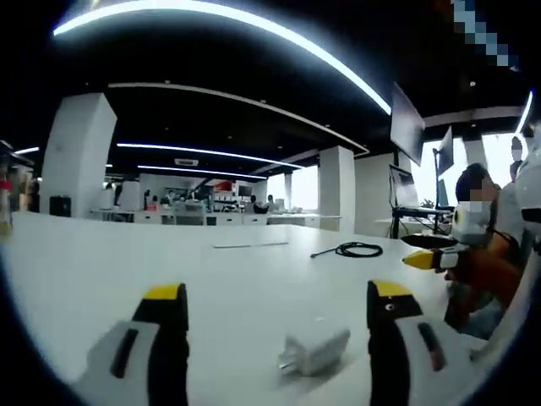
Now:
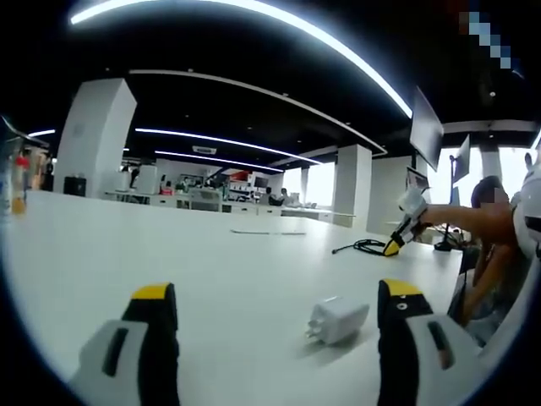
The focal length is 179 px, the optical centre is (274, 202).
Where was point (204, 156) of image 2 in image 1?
[186, 169]
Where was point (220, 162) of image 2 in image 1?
[203, 174]
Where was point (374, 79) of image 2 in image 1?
[351, 79]
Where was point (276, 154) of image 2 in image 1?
[259, 161]
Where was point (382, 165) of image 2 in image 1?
[365, 164]
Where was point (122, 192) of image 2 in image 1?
[107, 210]
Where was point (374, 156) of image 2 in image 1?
[356, 156]
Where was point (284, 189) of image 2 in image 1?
[270, 196]
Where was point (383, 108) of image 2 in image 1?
[362, 108]
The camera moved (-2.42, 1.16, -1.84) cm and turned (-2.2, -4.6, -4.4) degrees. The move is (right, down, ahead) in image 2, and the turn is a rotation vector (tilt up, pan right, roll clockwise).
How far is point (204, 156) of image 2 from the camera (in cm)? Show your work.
In image 1: (186, 169)
Lens distortion: too large to triangulate
Depth by eye ~ 564.4 cm
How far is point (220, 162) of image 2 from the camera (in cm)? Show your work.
In image 1: (203, 174)
Lens distortion: small
With the camera's turn undone = (203, 174) rotated by (2.2, 4.6, 4.4) degrees = (221, 163)
Parallax in x = 221 - 220 = 1 px, too small to triangulate
Depth by eye ~ 603.6 cm
